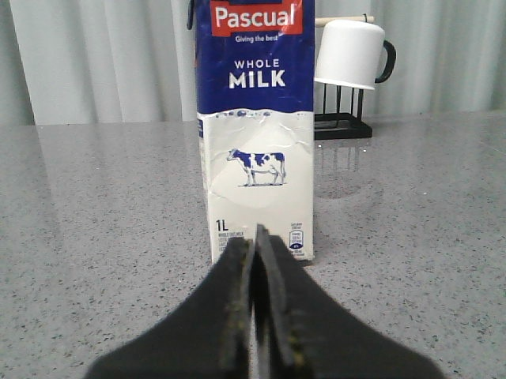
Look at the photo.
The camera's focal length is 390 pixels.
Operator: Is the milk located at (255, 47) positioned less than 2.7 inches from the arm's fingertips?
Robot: No
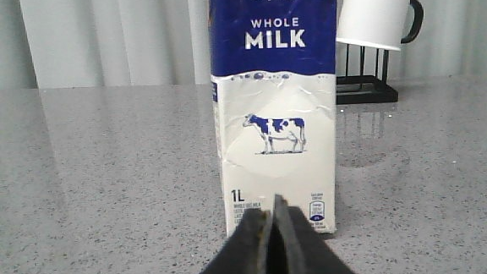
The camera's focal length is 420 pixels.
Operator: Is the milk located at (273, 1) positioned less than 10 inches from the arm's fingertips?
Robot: Yes
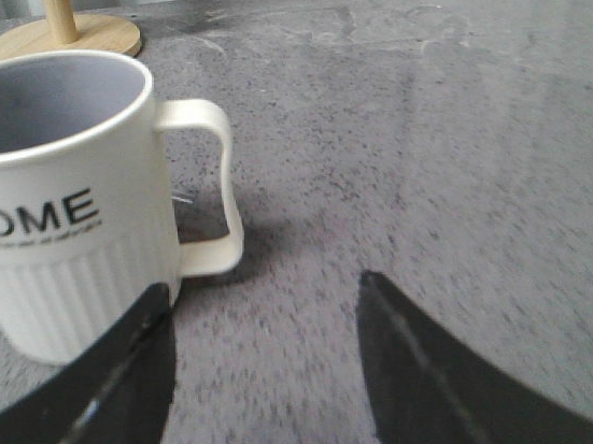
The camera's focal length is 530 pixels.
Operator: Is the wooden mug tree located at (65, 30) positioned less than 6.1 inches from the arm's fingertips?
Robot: No
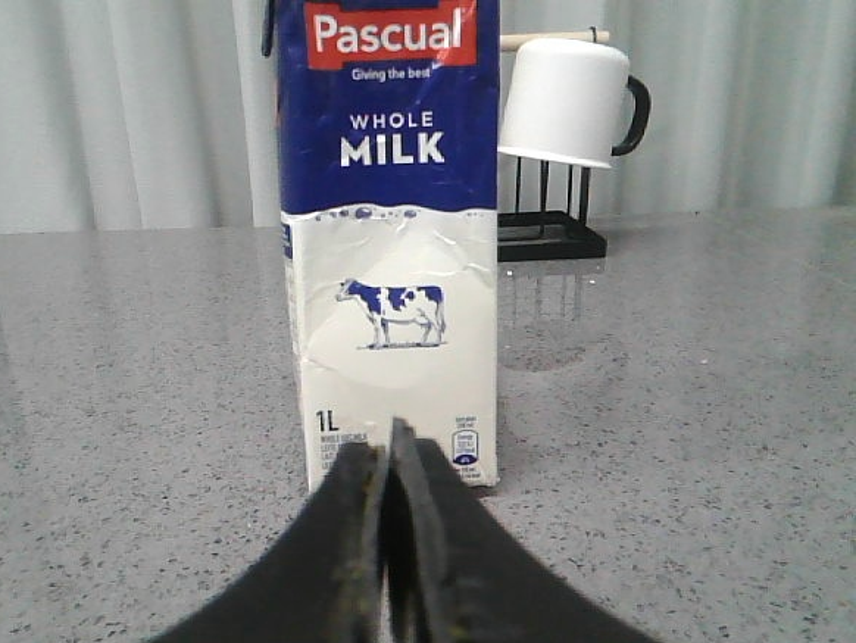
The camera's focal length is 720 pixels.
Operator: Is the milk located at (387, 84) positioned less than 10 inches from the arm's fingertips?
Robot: Yes
